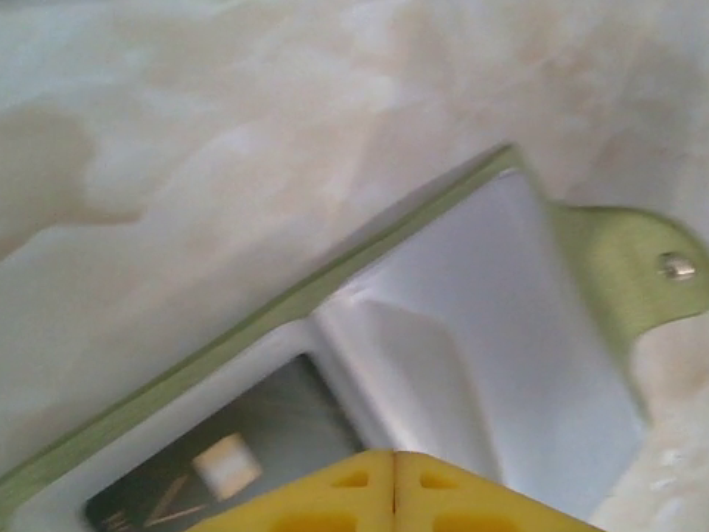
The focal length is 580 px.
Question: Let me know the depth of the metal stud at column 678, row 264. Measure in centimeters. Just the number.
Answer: 17.3

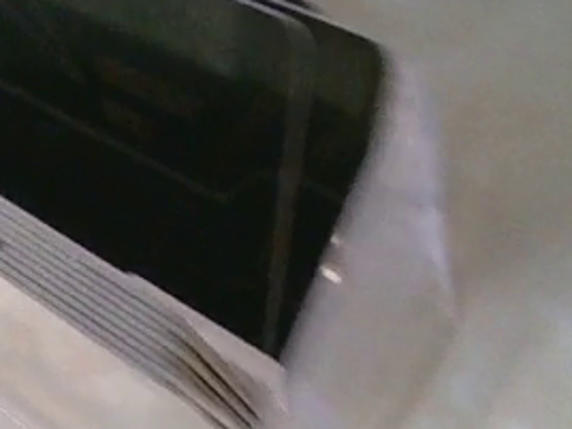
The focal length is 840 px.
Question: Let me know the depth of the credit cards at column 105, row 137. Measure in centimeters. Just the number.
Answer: 10.7

